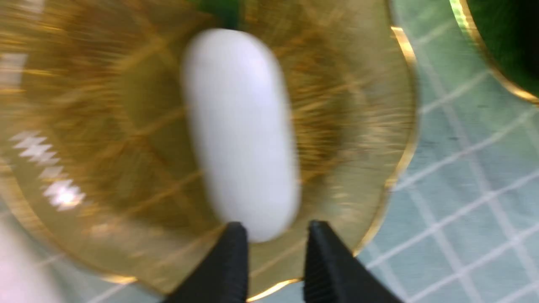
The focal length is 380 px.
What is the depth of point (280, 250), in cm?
26.7
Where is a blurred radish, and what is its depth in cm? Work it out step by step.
Location: (242, 130)
Edges: (221, 28), (265, 241)
Size in pixels = sqrt((265 - 221)**2 + (241 - 28)**2) = 217 px
True size ~ 12.5 cm
Distance from the camera = focal length * true size / size in pixels = 380 * 12.5 / 217 = 21.9 cm
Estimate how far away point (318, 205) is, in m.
0.26
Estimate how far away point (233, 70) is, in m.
0.20
